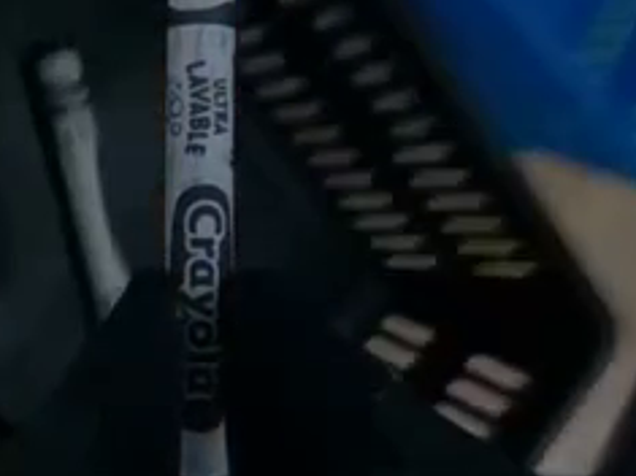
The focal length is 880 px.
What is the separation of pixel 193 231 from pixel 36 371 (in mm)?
93

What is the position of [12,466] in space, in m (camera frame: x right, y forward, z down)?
(-0.021, 0.059, 0.016)

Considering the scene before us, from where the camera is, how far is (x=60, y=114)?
17.0cm

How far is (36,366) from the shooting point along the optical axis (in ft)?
0.578

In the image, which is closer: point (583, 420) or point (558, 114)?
point (558, 114)

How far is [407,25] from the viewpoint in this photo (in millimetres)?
154

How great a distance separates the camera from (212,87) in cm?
10.0

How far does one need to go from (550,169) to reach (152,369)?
204 millimetres

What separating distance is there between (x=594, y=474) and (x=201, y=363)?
0.734ft

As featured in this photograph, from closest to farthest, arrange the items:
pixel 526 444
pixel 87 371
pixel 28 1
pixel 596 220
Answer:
1. pixel 87 371
2. pixel 28 1
3. pixel 526 444
4. pixel 596 220

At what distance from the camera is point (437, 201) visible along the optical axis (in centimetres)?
19.1

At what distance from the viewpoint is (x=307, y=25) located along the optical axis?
165 mm

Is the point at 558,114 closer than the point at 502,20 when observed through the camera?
No

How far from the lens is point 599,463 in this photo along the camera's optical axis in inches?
11.51

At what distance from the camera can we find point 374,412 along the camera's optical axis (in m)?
0.073

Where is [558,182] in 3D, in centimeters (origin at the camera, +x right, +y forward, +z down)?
(6.5, 26.6, -1.6)

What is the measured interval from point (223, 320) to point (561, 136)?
0.132 m

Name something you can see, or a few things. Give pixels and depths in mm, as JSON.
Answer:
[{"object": "grey crayon", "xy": [196, 255], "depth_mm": 99}]
